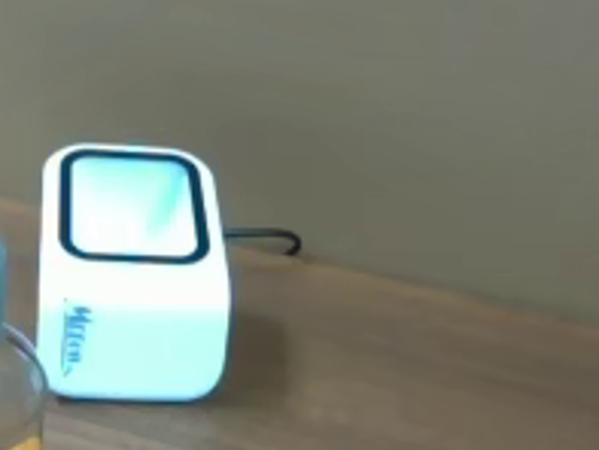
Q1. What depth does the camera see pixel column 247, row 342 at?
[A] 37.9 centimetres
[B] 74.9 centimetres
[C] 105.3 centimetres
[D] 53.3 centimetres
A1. D

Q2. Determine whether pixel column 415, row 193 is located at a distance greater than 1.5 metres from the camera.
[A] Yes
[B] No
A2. B

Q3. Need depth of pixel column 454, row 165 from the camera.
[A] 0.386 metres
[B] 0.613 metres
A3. B

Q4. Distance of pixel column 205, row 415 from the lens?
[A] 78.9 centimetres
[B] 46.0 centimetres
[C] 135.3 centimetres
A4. B

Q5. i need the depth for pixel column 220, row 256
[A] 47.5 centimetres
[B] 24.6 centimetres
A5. A

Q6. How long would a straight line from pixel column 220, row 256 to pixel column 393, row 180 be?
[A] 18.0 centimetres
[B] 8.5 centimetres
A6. A

